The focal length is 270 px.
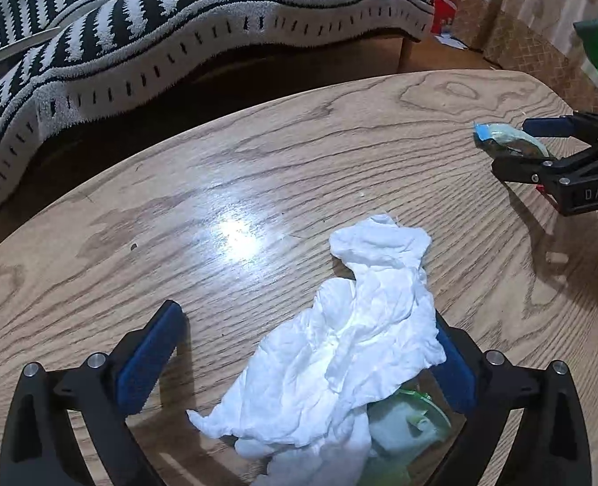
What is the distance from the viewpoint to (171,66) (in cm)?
38.1

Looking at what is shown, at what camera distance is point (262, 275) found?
12.6cm

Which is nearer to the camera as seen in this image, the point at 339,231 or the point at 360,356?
the point at 360,356

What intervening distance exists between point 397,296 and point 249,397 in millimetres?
63

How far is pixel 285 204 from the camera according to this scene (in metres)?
0.142

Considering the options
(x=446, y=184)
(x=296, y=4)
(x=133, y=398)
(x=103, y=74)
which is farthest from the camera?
(x=296, y=4)

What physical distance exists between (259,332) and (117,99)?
0.496m

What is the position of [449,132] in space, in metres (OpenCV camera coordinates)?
(0.116, -0.083, 0.174)

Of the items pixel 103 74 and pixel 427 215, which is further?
pixel 103 74

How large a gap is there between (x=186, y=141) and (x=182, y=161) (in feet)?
0.059

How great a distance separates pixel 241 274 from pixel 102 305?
0.260 feet

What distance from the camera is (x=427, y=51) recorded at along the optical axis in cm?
114.4

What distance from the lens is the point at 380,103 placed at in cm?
18.3

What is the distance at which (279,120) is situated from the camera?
0.557ft

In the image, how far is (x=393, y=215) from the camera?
0.141 meters

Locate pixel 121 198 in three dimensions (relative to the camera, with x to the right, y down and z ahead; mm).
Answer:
(-109, -26, 142)

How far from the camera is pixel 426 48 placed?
116.2cm

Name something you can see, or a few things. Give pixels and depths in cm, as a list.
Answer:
- wooden table (202, 186): 14.6 cm
- wrapper (505, 142): 15.4 cm
- crumpled white tissue (349, 338): 8.8 cm
